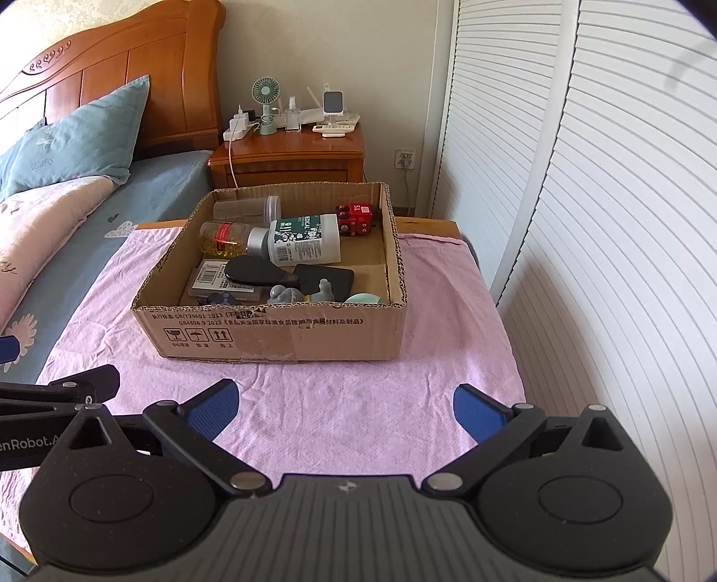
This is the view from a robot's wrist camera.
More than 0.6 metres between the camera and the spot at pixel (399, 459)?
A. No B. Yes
A.
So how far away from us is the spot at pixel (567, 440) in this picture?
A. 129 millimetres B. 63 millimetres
B.
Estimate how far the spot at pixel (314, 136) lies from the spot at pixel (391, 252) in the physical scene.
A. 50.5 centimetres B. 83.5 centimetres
B.
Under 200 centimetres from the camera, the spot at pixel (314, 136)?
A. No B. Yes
B.
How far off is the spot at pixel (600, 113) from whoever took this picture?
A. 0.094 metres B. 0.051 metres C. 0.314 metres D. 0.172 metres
C.
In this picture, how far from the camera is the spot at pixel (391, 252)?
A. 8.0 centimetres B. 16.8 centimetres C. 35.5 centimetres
C.
